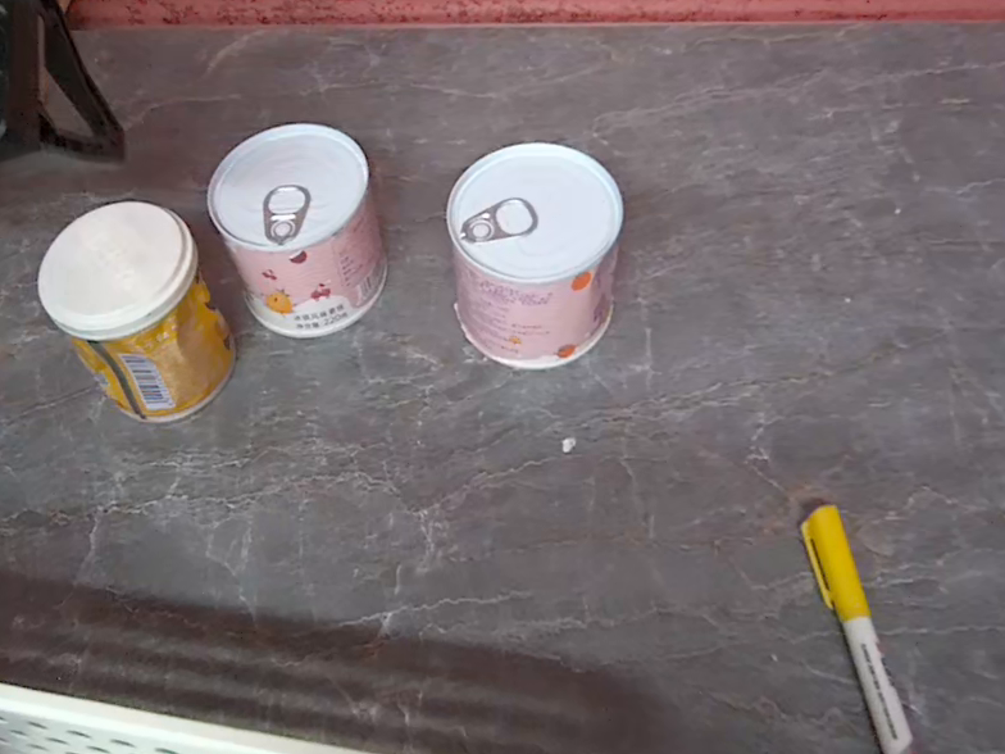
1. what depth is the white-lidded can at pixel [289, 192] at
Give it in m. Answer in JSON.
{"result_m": 0.398}
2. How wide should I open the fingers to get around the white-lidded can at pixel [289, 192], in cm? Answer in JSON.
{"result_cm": 6.8}
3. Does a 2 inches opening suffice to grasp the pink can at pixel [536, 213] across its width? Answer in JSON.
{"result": false}
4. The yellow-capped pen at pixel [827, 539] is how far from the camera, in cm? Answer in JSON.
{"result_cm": 33.4}
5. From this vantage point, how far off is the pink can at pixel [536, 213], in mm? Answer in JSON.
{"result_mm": 375}
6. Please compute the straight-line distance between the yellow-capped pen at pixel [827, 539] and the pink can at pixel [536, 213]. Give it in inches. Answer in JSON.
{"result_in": 6.7}
